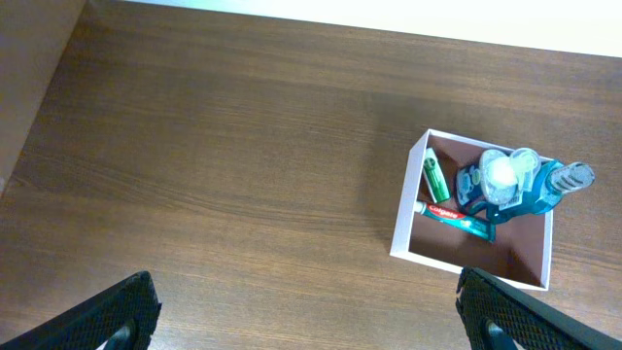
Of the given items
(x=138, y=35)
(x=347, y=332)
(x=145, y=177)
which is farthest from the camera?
(x=138, y=35)

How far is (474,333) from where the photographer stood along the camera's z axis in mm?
87

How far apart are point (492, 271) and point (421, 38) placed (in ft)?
1.495

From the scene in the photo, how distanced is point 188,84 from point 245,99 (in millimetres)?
119

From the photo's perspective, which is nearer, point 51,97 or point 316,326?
point 316,326

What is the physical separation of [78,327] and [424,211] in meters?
0.516

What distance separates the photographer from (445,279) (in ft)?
1.639

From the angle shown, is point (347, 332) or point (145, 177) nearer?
point (347, 332)

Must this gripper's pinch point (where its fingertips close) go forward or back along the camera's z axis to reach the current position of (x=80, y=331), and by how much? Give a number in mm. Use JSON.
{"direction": "back", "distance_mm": 31}

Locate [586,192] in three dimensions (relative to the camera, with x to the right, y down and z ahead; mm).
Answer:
(469, 28, 537)

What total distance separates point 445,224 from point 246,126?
1.274ft

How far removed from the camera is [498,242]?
1.694ft

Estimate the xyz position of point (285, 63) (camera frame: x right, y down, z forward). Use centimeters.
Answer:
(-5.7, -22.0, 62.0)

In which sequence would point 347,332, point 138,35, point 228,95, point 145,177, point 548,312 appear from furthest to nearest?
point 138,35, point 228,95, point 145,177, point 347,332, point 548,312

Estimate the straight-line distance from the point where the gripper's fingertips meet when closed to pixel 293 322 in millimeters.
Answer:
435

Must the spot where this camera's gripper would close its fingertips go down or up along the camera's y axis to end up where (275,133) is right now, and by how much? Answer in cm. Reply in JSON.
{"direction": "up", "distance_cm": 11.1}

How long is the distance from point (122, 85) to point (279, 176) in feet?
1.194

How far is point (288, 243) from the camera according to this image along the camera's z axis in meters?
0.519

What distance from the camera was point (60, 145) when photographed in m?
0.575

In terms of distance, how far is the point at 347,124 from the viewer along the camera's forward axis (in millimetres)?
580

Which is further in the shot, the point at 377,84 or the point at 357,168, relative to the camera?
the point at 377,84

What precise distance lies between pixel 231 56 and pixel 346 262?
17.71 inches

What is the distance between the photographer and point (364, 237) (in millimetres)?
521

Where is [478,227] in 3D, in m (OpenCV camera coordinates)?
(0.270, 0.084, 0.514)

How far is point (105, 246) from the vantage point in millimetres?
521

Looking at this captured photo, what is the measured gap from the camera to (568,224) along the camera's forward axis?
20.51 inches

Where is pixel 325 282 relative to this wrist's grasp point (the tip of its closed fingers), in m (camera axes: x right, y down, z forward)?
(0.019, 0.136, 0.406)
